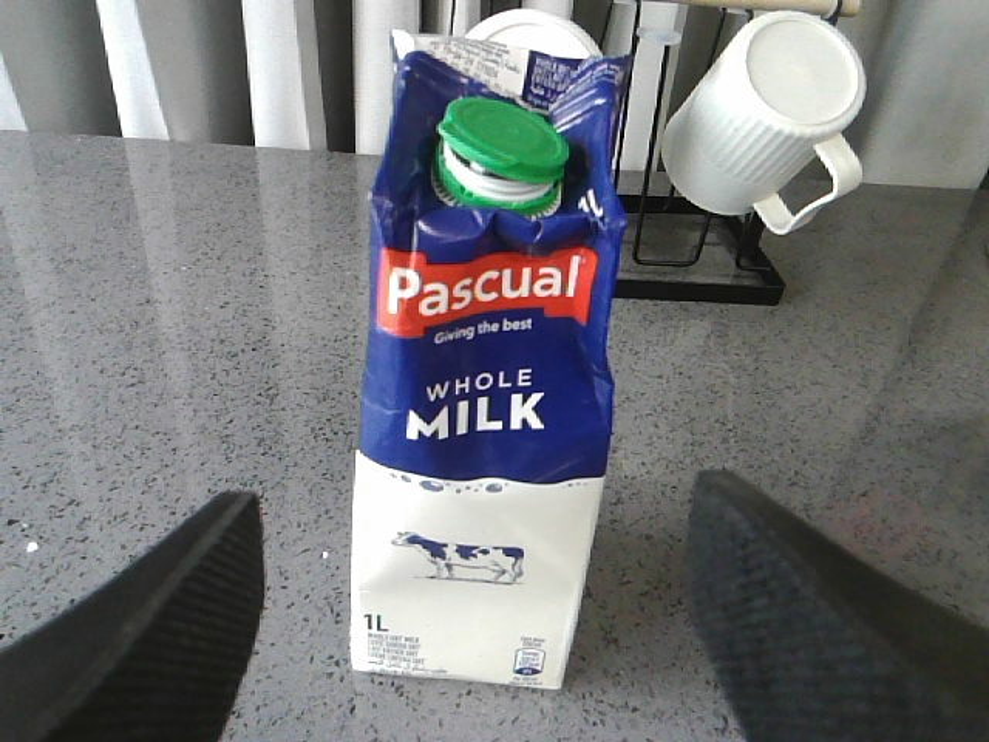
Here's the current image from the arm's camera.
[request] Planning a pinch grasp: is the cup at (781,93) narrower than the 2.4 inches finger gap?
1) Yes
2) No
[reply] 2)
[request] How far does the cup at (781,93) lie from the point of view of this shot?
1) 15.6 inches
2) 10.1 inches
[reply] 1)
